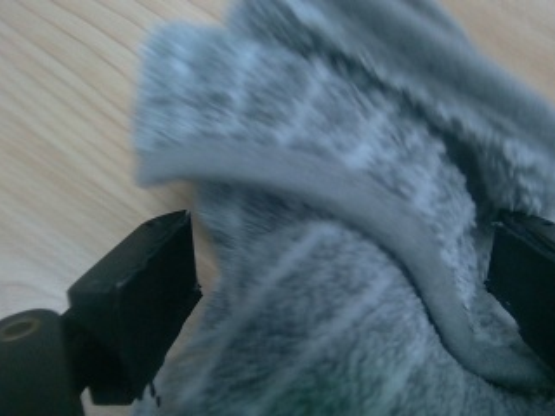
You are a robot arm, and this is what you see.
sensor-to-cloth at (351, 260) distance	0.09 m.
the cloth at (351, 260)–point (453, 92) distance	0.05 m.
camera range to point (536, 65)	0.12 m.
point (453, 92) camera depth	0.10 m.
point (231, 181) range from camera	0.10 m.
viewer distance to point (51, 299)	0.13 m.
